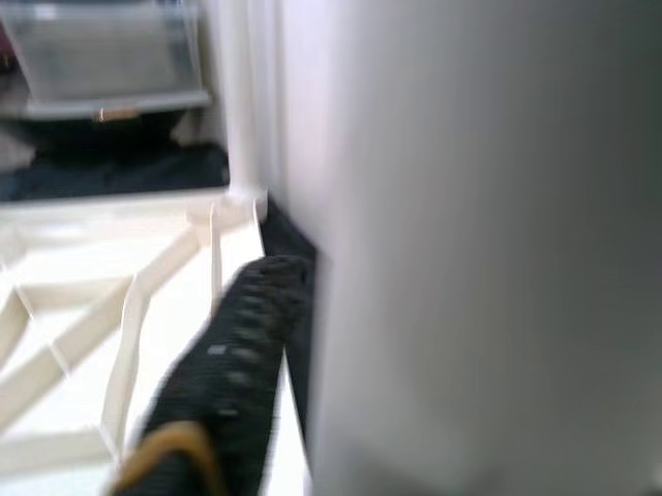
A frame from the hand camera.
depth at the surface at x=486, y=36 (inches) = 3.3
the surface at x=486, y=36 ↔ the surface at x=262, y=225 distance (inches) = 17.0
measured depth of the surface at x=280, y=238 (inches) = 18.8
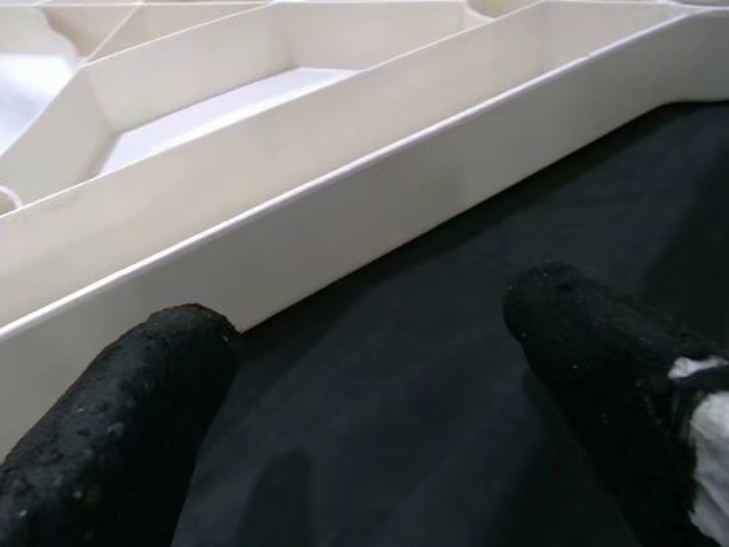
depth at the surface at x=32, y=246 (inches) = 5.9
the surface at x=32, y=246 ↔ the surface at x=629, y=31 distance (inches) = 8.4
measured depth of the surface at x=105, y=440 (inches) = 2.4
